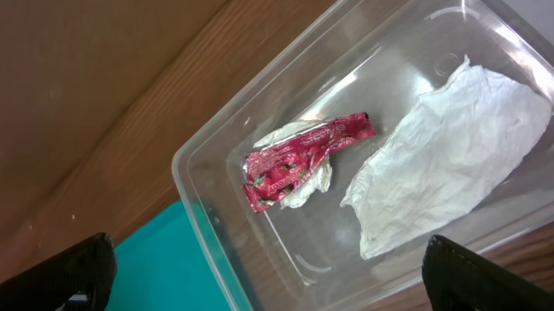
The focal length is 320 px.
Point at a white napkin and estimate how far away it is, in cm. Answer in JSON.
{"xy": [472, 126], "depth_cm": 26.3}
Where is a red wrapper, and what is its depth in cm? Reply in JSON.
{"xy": [282, 165], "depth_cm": 31.6}
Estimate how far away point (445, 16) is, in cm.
28.9
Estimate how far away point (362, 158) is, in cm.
32.0
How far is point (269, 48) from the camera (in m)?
0.39
